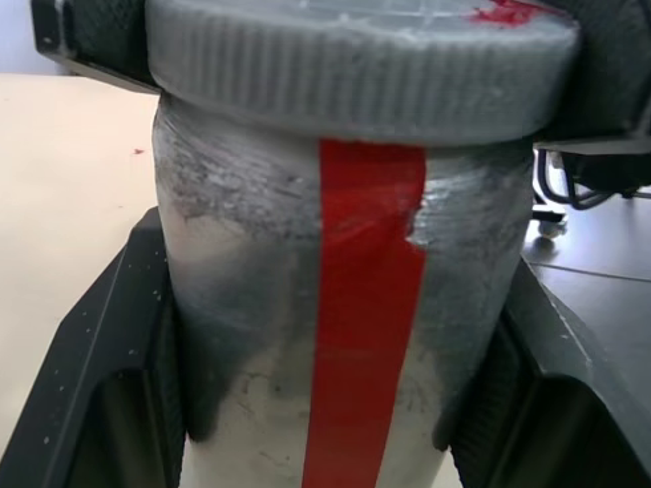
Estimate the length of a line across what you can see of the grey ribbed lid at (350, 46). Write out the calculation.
Real size ≈ 4.6 cm
Edge pixels: (148, 30), (569, 65)
Apparent size = √((569 − 148)² + (65 − 30)²) = 422 px
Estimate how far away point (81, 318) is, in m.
0.06
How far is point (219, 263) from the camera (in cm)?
5.8
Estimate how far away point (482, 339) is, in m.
0.06
